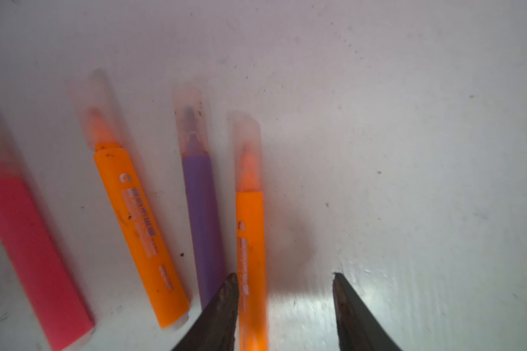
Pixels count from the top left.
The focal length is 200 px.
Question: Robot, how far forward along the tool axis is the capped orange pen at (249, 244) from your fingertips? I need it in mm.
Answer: 17 millimeters

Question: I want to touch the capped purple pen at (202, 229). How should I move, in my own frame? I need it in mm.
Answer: left by 44 millimeters, up by 13 millimeters and forward by 24 millimeters

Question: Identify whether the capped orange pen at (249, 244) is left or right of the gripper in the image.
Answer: left

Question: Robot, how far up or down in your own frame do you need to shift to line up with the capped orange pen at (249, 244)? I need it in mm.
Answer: up by 10 millimeters

